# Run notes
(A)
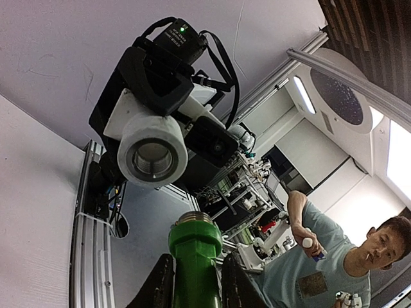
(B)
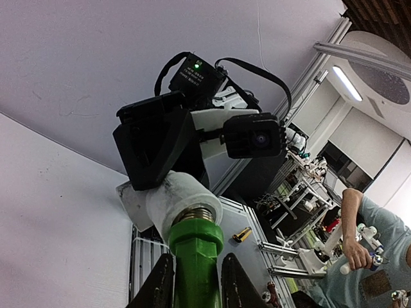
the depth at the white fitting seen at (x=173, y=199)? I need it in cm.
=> 11.1 cm.
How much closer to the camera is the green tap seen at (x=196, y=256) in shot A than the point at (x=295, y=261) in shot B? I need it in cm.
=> 77.0 cm.
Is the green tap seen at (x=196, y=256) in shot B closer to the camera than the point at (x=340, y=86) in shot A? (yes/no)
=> Yes.
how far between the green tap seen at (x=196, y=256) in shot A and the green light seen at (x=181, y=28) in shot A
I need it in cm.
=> 24.5 cm.
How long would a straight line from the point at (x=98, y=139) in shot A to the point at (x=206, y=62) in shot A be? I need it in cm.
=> 43.3 cm.
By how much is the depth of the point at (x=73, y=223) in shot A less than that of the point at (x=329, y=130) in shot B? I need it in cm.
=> 481.6 cm.
